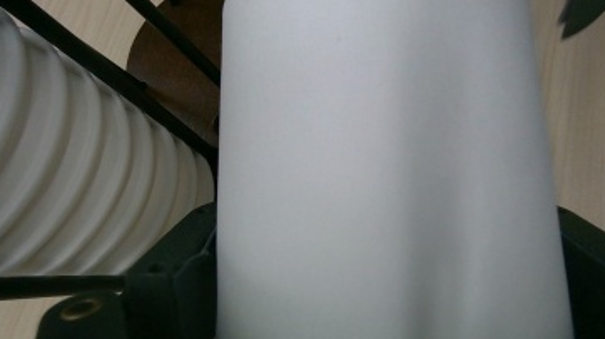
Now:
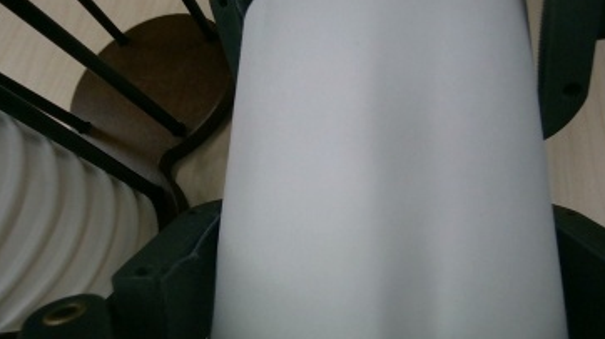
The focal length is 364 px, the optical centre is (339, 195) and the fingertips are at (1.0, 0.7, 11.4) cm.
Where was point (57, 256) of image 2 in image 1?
[129, 208]
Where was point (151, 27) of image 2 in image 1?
out of view
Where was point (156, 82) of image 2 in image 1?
[208, 43]
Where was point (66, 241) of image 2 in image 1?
[136, 194]
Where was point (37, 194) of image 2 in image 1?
[113, 148]
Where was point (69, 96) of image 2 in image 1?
[125, 55]
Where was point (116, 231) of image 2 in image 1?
[178, 189]
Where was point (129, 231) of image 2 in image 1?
[189, 189]
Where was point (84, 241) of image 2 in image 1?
[151, 196]
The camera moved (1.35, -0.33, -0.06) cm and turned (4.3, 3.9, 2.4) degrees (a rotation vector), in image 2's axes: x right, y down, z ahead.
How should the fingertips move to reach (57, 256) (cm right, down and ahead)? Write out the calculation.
Same point in image 1: (129, 208)
Lens distortion: small
Without the rotation = (129, 208) rotated by (-4.3, -3.9, -2.4) degrees = (94, 246)
Shift in x = 94 - 57 = 37 px
Pixels from centre = 94 - 339 = -245 px
Depth = (focal length * move right - pixels from centre * move ahead) / shift = (364 * 1.35 - (-245) * (-0.06)) / 37 = (491.4 - 14.7) / 37 = 476.7 / 37 = 12.9 cm
Right of the camera = (x - centre x) * depth / focal length = (57 - 339) * 12.9 / 364 = -10.0 cm
Down from the camera = (y - centre y) * depth / focal length = (256 - 195) * 12.9 / 364 = 2.2 cm
Offset = (right, down, depth) - fingertips = (-10.0, 2.2, 12.9) - (1.0, 0.7, 11.4) = (-11.0, 1.5, 1.5) cm
Would closing now pinch that exact spot? no
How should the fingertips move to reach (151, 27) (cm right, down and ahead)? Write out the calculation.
Same point in image 1: out of view, so can't triangulate
Estimated depth ~ 23.2 cm
Right of the camera = (x - centre x) * depth / focal length = (151 - 339) * 23.2 / 364 = -12.0 cm
Down from the camera = (y - centre y) * depth / focal length = (27 - 195) * 23.2 / 364 = -10.7 cm
Offset = (right, down, depth) - fingertips = (-12.0, -10.7, 23.2) - (1.0, 0.7, 11.4) = (-13.0, -11.4, 11.8) cm
Would closing now pinch that exact spot? no
